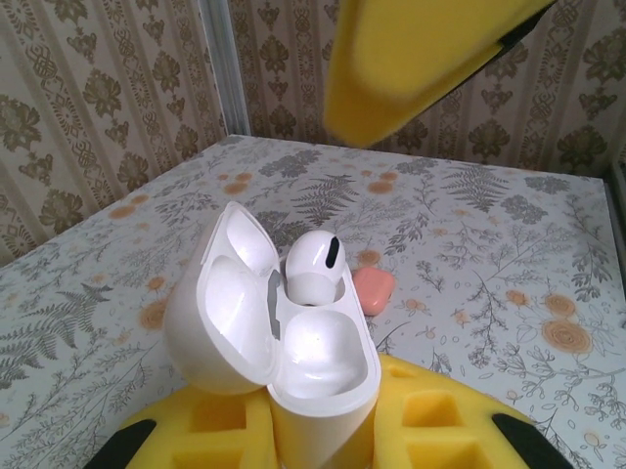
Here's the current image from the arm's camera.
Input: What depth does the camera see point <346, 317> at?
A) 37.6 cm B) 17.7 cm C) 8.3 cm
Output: C
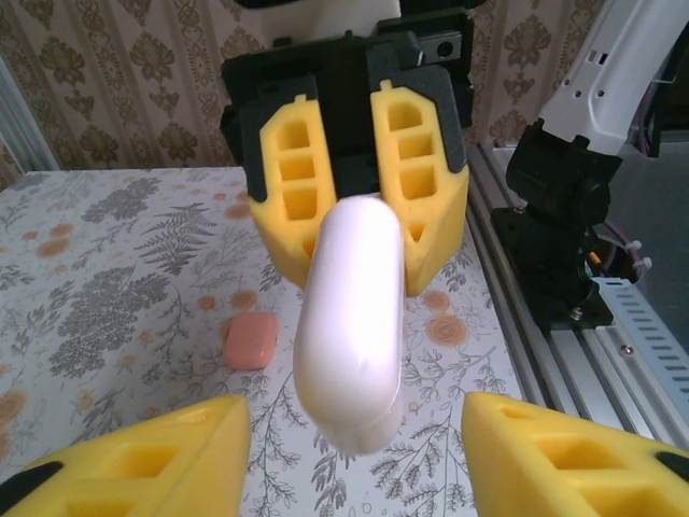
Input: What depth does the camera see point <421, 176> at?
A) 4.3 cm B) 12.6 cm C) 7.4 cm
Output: B
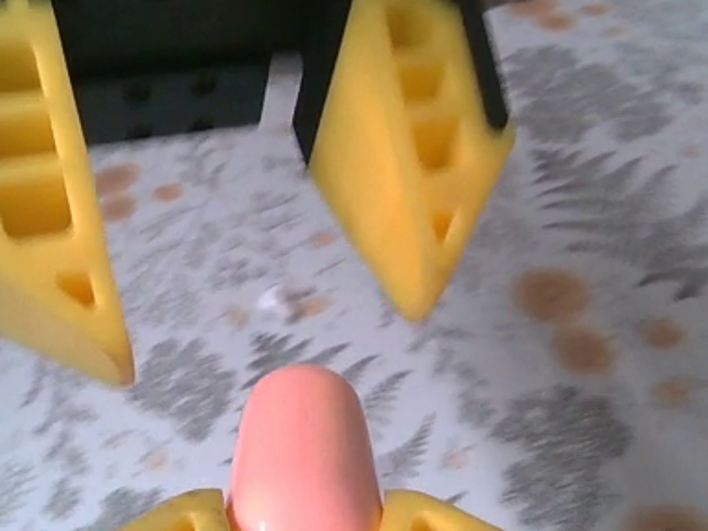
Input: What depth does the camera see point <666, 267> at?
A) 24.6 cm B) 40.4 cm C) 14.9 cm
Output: B
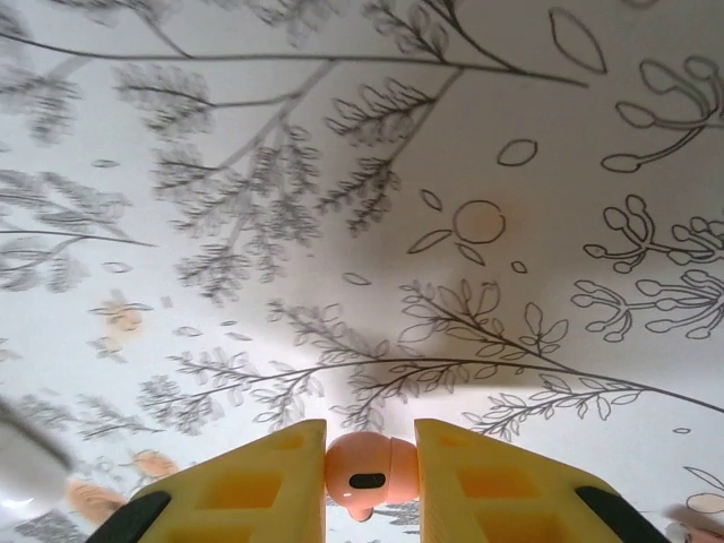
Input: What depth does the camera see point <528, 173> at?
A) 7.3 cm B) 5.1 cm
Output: A
